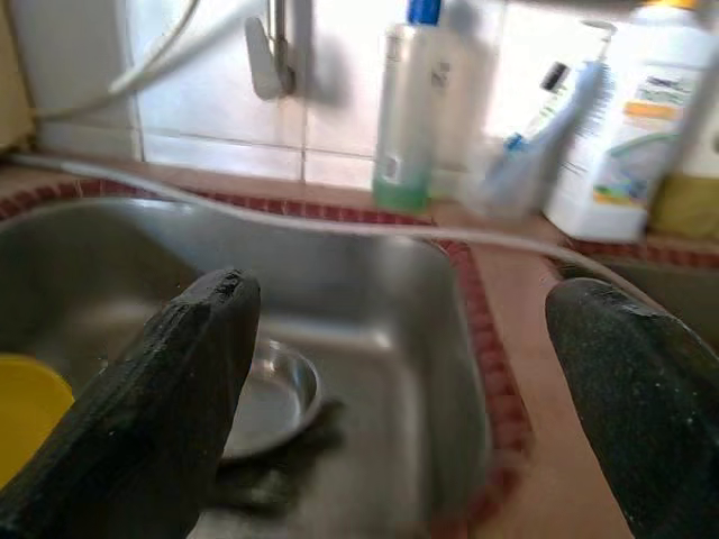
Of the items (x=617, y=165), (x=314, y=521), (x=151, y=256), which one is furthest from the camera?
(x=151, y=256)

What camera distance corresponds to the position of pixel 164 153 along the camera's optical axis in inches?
20.61

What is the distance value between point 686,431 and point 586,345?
2.6 centimetres

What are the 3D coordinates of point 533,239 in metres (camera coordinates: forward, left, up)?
(0.436, -0.174, 0.021)

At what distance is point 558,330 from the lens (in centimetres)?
9.6

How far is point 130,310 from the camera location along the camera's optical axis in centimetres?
48.8

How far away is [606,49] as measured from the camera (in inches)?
15.16

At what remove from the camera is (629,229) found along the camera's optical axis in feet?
1.45

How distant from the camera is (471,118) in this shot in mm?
479

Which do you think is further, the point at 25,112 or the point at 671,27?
the point at 25,112

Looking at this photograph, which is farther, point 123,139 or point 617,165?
point 123,139

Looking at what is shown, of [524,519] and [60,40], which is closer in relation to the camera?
[524,519]

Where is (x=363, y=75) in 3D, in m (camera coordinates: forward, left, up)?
(0.472, -0.007, 0.197)

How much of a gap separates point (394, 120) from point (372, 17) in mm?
113

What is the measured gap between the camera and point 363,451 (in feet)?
1.26

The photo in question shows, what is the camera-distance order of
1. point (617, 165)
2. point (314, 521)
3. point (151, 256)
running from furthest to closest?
1. point (151, 256)
2. point (617, 165)
3. point (314, 521)

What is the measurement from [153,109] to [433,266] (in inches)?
14.16

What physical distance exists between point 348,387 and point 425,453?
0.11 meters

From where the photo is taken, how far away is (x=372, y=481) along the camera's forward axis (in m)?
0.36

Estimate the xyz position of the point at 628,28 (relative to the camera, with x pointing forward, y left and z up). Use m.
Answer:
(0.375, -0.232, 0.198)

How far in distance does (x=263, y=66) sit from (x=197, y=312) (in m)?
0.39

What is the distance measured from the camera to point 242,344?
8.8 cm
